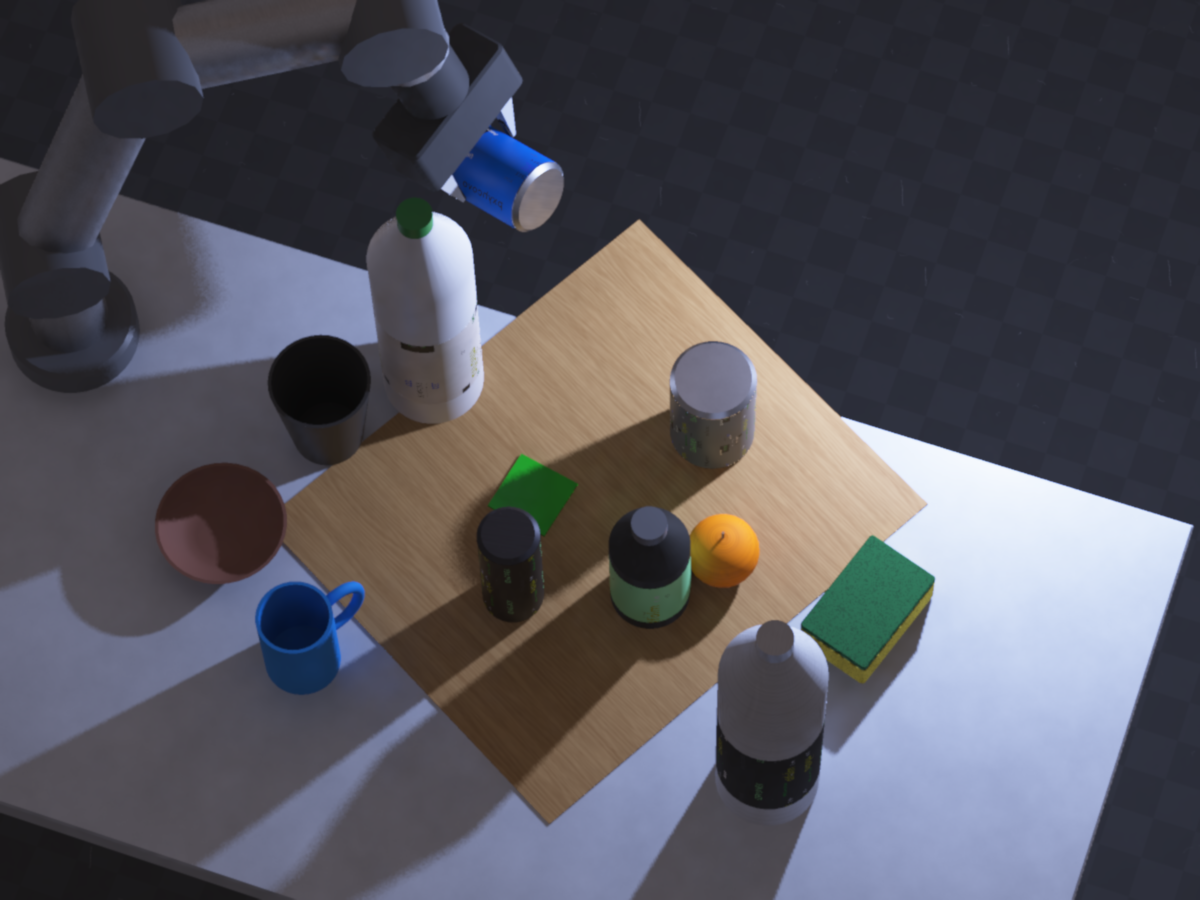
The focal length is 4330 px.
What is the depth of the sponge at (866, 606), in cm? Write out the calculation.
Physical span ≈ 7.3 cm
Edges: (834, 581), (902, 634)
Span in pixels = √((902 − 834)² + (634 − 581)²) = 86 px
Depth = focal length × physical span / span in pixels = 4330 × 7.3 / 86 = 367.5 cm
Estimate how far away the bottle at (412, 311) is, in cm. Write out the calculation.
Physical span ≈ 8.6 cm
Edges: (374, 315), (476, 305)
Span in pixels = √((476 − 374)² + (315 − 305)²) = 102 px
Depth = focal length × physical span / span in pixels = 4330 × 8.6 / 102 = 365.1 cm
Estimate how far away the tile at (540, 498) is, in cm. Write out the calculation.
Physical span ≈ 5.6 cm
Edges: (504, 479), (560, 509)
Span in pixels = √((560 − 504)² + (509 − 479)²) = 64 px
Depth = focal length × physical span / span in pixels = 4330 × 5.6 / 64 = 378.9 cm
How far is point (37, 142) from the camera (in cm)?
460.9
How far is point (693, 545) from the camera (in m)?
3.680
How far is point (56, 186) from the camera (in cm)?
354.4
